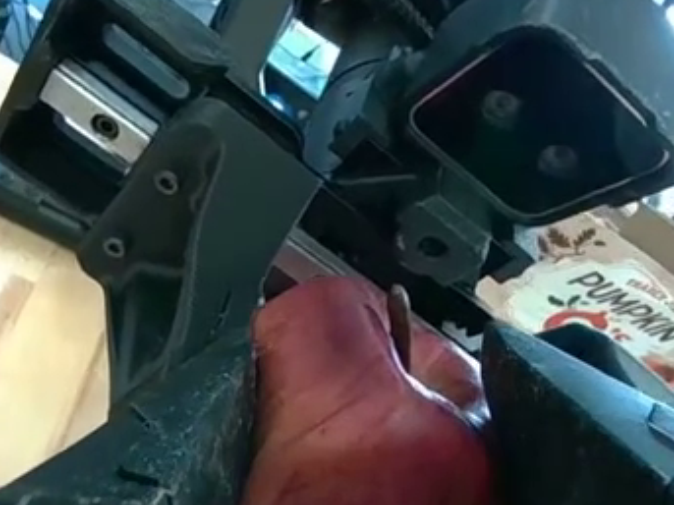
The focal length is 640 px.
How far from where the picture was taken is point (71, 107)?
5.37 inches

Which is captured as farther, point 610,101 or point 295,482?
point 610,101

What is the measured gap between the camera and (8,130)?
0.461ft

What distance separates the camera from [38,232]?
1.662 feet

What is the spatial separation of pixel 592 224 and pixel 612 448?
298 mm

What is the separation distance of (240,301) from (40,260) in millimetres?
415

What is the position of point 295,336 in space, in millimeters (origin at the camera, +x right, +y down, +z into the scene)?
(-6, 13, 99)

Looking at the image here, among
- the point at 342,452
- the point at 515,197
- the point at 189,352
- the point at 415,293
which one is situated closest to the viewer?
the point at 342,452

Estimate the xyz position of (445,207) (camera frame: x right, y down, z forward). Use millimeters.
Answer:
(26, -11, 156)

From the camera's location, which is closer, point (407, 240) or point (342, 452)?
point (342, 452)

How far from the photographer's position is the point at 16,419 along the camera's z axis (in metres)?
0.39

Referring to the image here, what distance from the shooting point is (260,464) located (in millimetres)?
87

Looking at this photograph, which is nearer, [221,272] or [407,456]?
[407,456]

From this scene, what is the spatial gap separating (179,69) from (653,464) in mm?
117

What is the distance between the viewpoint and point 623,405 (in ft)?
0.26

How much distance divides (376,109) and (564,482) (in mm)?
98

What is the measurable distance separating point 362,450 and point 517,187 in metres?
0.08

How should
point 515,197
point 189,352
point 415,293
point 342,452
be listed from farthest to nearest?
point 415,293 > point 515,197 > point 189,352 > point 342,452

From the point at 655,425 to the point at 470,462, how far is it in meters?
0.02

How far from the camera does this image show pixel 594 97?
0.13m

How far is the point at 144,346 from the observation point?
13.9cm

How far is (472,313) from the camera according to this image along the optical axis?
176 millimetres

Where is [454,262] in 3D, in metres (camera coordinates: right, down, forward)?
(0.029, 0.002, 0.159)
